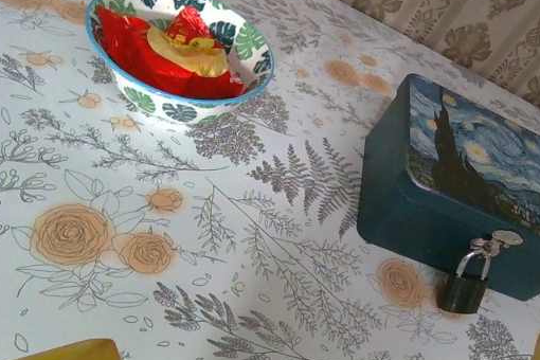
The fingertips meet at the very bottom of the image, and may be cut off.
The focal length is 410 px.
[request] What's the camera's distance to the padlock @ x=462, y=291 in centimetres?
[reply] 29.3 cm.
[request] please estimate depth for the blue starry-night tin @ x=484, y=189
In centimetres, please.
[reply] 28.5 cm.
[request] How far do the arm's fingertips sit from the leaf-patterned bowl @ x=249, y=48 in centimetres?
[reply] 27.6 cm.
[request] What left-right shift would put the TCP in line with the padlock @ x=462, y=291 in centimetres?
[reply] Right by 10.0 cm.
